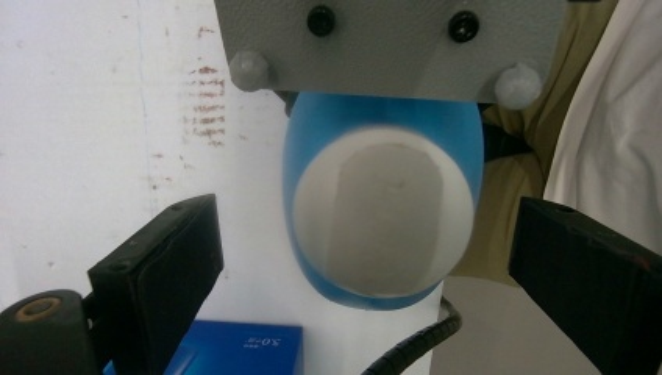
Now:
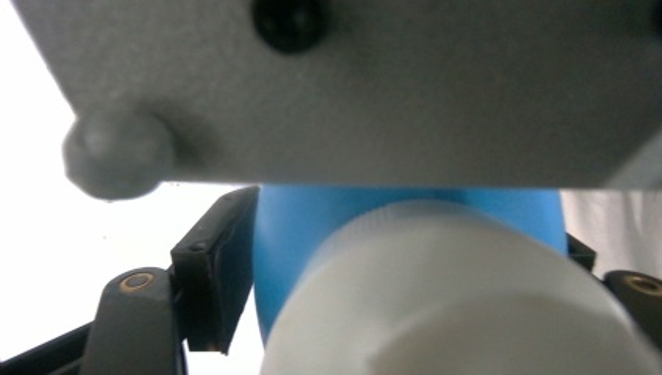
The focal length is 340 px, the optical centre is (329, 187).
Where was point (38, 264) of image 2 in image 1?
[97, 208]
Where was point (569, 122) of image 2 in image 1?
moved
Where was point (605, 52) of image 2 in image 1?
moved
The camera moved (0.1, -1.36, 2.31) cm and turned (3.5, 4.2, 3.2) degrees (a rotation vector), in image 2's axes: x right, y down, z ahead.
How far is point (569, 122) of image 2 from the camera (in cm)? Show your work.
In image 1: it moved, so can't triangulate
Estimated depth ≈ 4.7 cm
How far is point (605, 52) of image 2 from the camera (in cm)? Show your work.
In image 1: it moved, so can't triangulate
Estimated depth ≈ 4.1 cm
